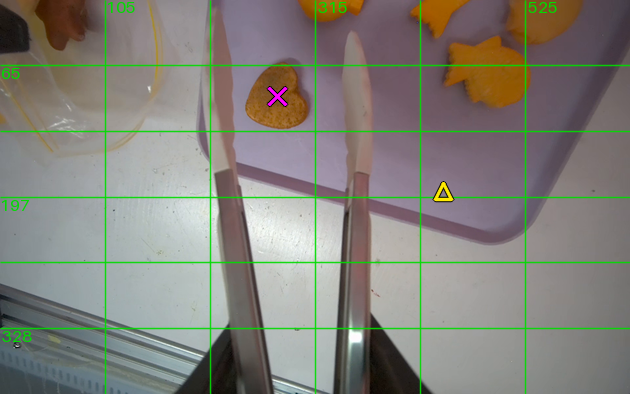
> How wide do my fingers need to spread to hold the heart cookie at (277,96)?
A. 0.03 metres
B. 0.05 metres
B
